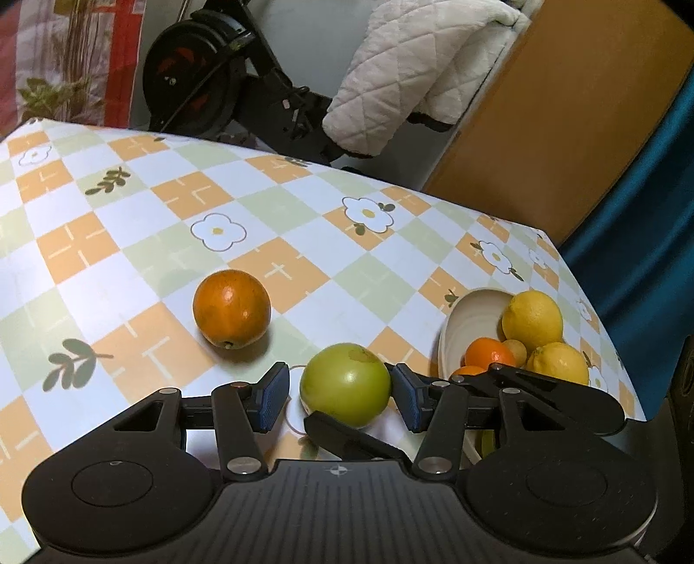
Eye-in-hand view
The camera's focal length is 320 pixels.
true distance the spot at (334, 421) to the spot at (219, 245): 0.152 meters.
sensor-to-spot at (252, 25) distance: 0.699 meters.
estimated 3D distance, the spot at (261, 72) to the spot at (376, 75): 0.433 meters.
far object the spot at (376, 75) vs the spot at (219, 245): The spot at (376, 75).
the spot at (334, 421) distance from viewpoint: 0.137 meters.
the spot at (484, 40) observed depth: 0.495 meters.
